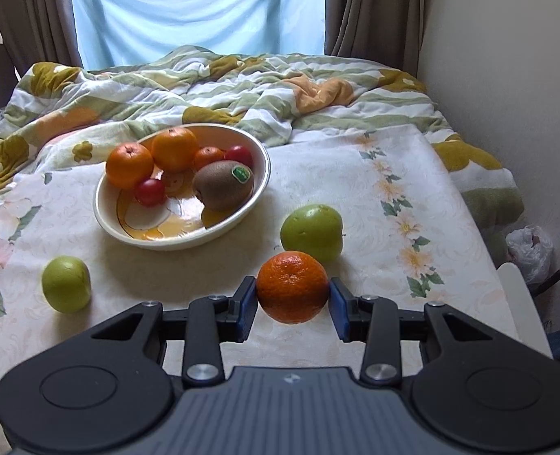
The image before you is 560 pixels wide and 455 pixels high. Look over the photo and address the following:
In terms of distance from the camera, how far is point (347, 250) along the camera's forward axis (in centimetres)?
27.6

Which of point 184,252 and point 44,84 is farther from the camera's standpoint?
point 44,84

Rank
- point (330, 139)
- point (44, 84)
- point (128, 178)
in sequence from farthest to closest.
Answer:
point (44, 84) → point (330, 139) → point (128, 178)

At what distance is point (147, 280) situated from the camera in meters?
0.26

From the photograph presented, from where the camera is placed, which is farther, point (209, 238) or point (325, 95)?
point (325, 95)

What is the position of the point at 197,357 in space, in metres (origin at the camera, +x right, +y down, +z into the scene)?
(-0.019, 0.031, 0.065)

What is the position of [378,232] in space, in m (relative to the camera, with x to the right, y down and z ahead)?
(0.097, 0.005, 0.288)

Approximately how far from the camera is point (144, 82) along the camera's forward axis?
2.757 ft

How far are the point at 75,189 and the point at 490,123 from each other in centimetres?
104.4

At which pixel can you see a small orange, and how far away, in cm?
(293, 286), 12.1 cm

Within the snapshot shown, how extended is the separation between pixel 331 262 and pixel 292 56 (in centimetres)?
109.3

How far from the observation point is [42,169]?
629 mm

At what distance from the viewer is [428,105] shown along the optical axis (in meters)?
0.79

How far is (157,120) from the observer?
2.365 feet

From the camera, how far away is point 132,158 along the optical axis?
289mm

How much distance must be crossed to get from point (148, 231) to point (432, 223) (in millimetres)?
292

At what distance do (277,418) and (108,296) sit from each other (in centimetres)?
25.3

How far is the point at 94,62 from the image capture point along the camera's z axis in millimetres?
1225
